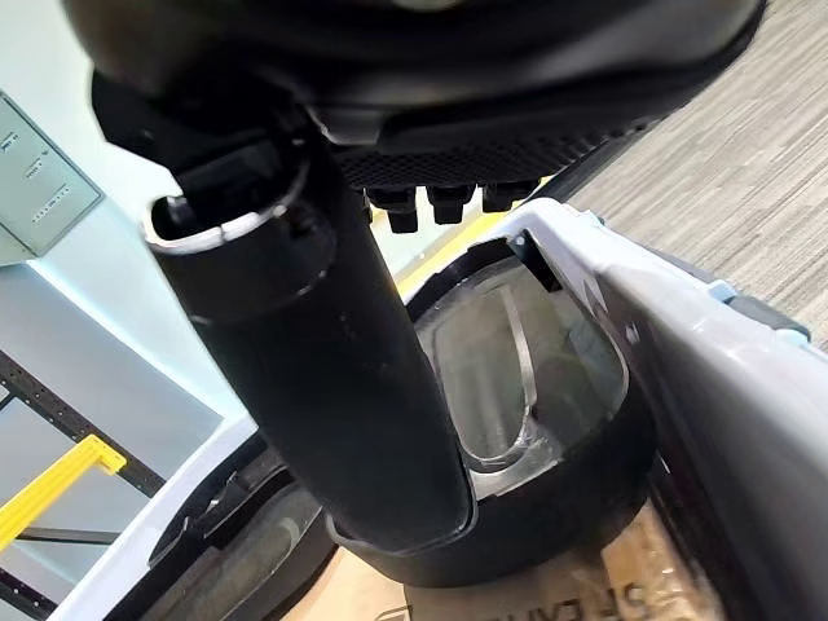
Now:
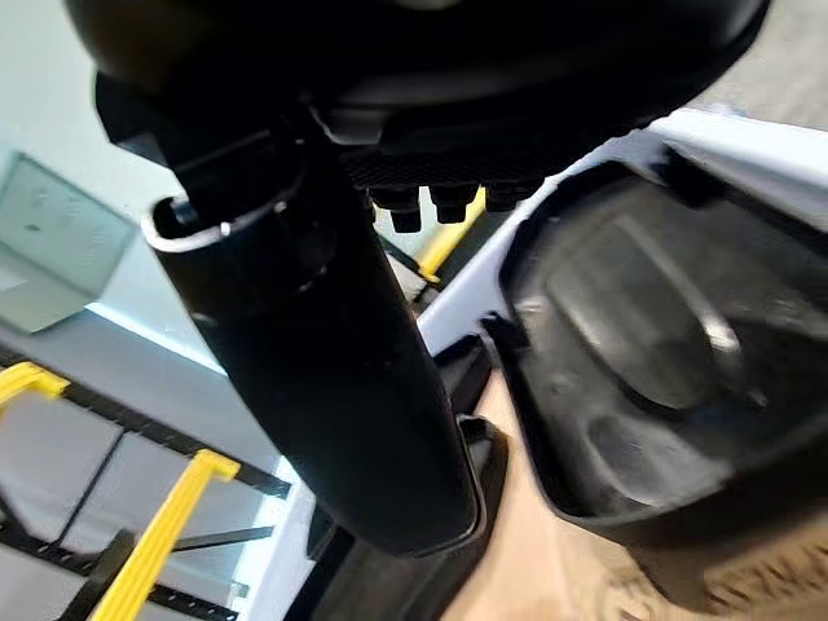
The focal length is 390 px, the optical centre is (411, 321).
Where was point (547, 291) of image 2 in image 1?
[433, 340]
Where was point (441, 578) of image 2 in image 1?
[260, 602]
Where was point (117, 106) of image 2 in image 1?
on the gripper
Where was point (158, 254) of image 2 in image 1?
on the gripper
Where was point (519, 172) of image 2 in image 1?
on the gripper
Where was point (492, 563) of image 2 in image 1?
[309, 592]
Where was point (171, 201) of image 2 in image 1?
on the gripper
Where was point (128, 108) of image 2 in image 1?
on the gripper
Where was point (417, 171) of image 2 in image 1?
on the gripper
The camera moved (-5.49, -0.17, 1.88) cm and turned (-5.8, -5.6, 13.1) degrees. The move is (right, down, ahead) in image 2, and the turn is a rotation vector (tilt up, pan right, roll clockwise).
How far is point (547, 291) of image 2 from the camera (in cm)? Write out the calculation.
In image 1: (433, 340)
Lens distortion: small
With the camera's turn undone = (433, 340) rotated by (5.8, 5.6, -13.1) degrees = (471, 291)
Parallax in x = 471 - 547 = -76 px
Pixels from centre = 471 - 411 = 60 px
Depth = (focal length * move right - pixels from centre * move ahead) / parallax = (390 * (-5.49) - 60 * 1.88) / (-76) = (-2141.1 - 112.8) / (-76) = -2253.9 / (-76) = 29.7 cm
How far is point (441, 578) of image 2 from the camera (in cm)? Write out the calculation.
In image 1: (260, 602)
Lens distortion: small
With the camera's turn undone = (260, 602) rotated by (5.8, 5.6, -13.1) degrees = (367, 560)
Parallax in x = 367 - 441 = -74 px
Pixels from centre = 367 - 411 = -44 px
Depth = (focal length * move right - pixels from centre * move ahead) / parallax = (390 * (-5.49) - (-44) * 1.88) / (-74) = (-2141.1 - (-82.72)) / (-74) = -2058.38 / (-74) = 27.8 cm
